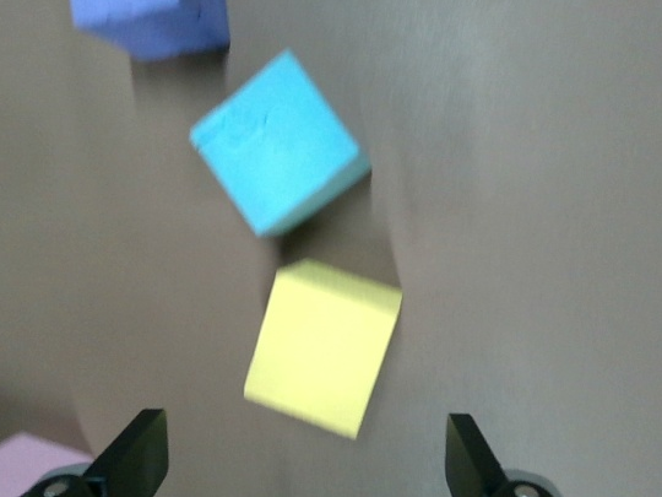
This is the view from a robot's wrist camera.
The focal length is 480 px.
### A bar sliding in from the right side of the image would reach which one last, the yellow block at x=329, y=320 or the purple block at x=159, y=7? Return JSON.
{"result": "the purple block"}

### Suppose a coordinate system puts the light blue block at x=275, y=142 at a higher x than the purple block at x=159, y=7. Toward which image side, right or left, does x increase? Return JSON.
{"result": "right"}

